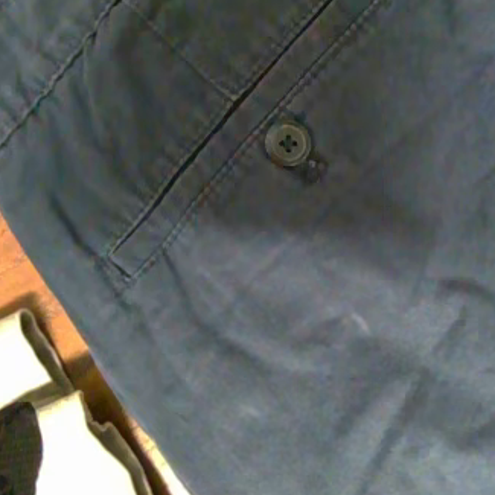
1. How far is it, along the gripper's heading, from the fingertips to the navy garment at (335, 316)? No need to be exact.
7 centimeters
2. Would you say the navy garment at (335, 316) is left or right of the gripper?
Right
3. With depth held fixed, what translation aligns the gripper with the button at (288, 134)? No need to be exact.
0 centimeters to the right / 4 centimeters up
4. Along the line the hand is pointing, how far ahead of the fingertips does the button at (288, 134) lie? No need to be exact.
10 centimeters
